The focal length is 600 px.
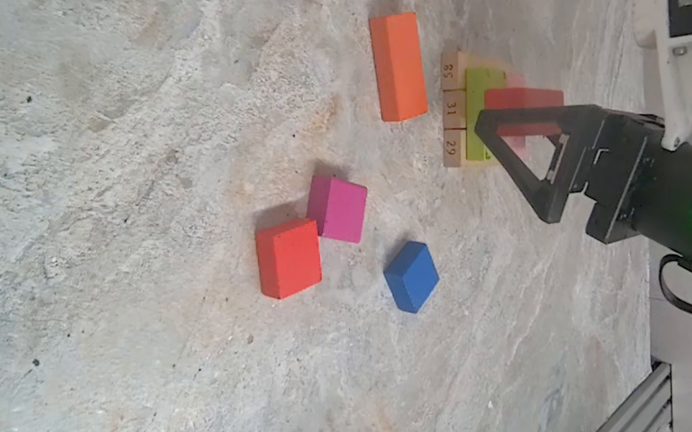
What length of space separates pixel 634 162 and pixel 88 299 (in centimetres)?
27.3

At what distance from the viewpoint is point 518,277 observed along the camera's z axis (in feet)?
1.655

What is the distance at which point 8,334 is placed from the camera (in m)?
0.230

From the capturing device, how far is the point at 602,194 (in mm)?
331

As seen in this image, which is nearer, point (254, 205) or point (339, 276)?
point (254, 205)

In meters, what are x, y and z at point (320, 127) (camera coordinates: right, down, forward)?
(-0.014, -0.047, 0.331)

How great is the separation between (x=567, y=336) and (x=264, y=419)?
1.199 ft

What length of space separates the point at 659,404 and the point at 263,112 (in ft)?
2.331

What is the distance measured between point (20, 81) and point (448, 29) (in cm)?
28.3

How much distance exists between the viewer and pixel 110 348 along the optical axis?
0.258 meters

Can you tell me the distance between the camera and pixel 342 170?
0.347 metres

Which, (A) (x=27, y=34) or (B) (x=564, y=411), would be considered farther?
(B) (x=564, y=411)

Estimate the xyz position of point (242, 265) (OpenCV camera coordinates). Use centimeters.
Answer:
(-5.0, 2.1, 30.2)

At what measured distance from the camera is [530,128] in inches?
14.09

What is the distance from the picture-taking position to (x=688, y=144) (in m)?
0.331

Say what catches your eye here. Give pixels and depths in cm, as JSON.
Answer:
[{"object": "wood block tower", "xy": [460, 116], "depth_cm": 40.9}]

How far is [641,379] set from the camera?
75.1 cm
